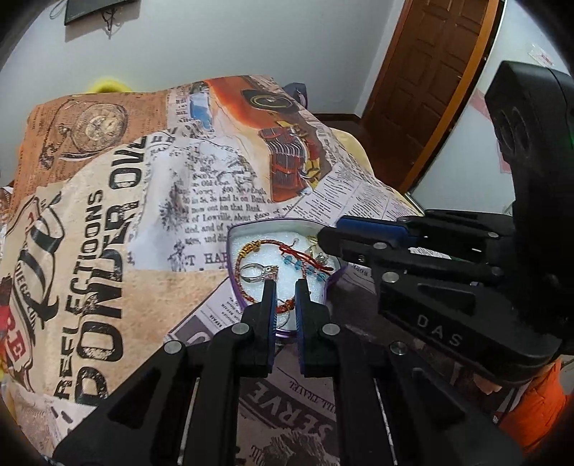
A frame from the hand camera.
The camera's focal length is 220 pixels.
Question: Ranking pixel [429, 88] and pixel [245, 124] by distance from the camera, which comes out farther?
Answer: pixel [429, 88]

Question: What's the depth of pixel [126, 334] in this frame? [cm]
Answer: 10.8 centimeters

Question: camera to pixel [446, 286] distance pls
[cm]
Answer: 6.8 centimeters

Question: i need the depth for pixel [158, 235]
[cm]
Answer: 16.2 centimeters

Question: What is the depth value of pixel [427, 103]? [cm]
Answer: 124.3 centimeters

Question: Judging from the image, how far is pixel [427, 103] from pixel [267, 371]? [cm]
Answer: 191.7 centimeters

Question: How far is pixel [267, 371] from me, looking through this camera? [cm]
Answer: 6.6 centimeters

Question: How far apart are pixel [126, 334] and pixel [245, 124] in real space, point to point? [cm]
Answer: 43.5 centimeters

